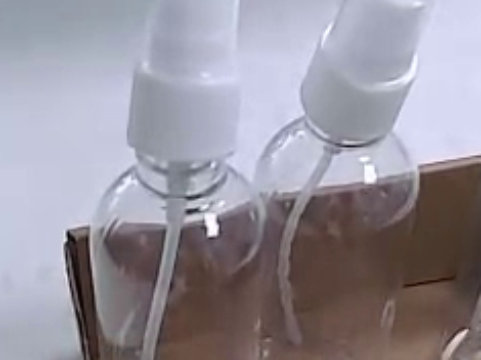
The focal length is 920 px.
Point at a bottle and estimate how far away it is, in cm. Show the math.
Location: (177, 226)
Endpoints: (98, 211), (263, 219)
Apparent size = √((263 - 98)² + (219 - 211)²) = 165 px
Physical size ≈ 3.8 cm
Depth = focal length · physical size / apparent size = 920 · 3.8 / 165 = 21.2 cm
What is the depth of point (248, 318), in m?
0.23
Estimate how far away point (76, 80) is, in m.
0.42
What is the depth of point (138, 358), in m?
0.23
